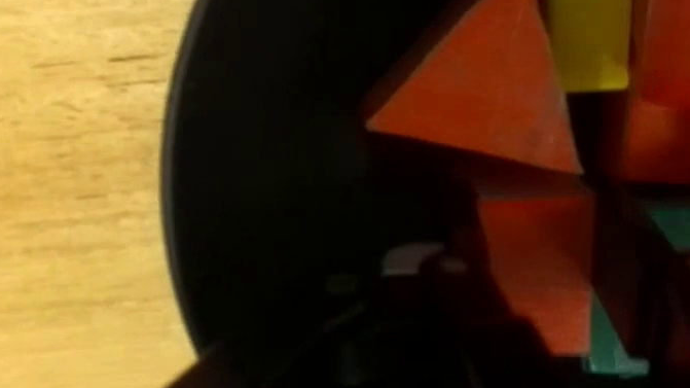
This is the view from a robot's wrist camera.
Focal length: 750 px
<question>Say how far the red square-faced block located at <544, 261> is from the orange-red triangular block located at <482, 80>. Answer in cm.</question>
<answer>4.1 cm</answer>
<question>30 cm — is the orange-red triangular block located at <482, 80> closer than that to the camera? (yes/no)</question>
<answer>yes</answer>
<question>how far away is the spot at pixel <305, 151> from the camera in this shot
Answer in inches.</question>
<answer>6.8 in</answer>
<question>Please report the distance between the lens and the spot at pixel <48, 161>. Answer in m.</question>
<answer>0.201 m</answer>
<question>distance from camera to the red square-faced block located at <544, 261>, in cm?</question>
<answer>15.8 cm</answer>
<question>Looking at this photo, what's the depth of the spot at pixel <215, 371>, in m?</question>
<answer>0.101 m</answer>
